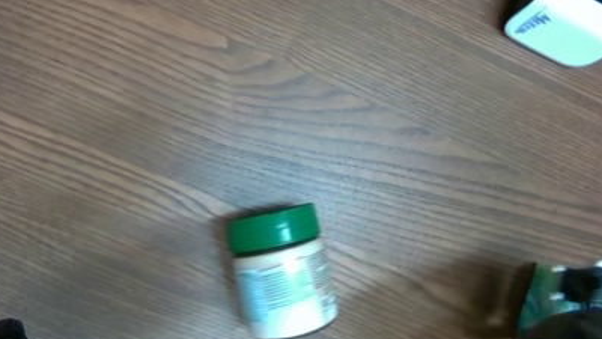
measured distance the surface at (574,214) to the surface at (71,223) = 17.1 inches
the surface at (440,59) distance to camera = 17.3 inches
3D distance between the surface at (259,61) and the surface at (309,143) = 3.1 inches
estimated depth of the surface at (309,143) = 15.9 inches
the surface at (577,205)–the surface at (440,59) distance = 7.3 inches
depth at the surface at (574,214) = 18.1 inches
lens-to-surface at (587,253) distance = 18.1 inches
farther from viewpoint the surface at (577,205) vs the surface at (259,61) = the surface at (577,205)
